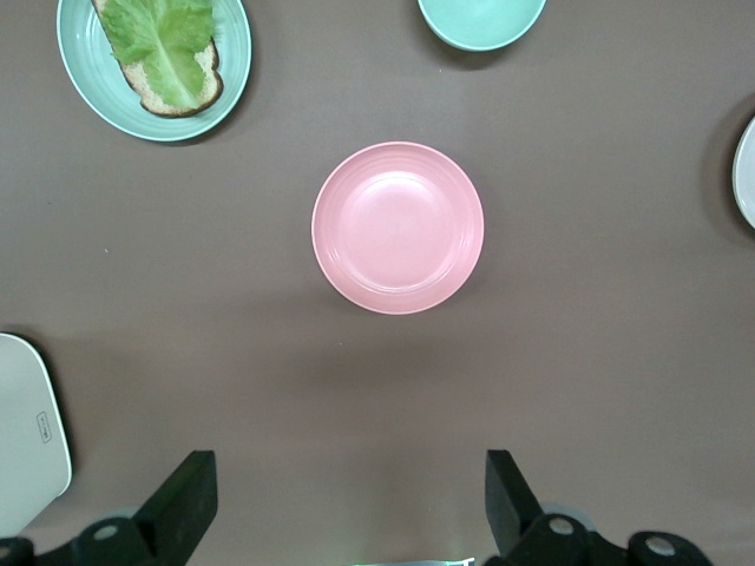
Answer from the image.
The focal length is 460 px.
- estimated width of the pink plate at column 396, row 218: 196 millimetres
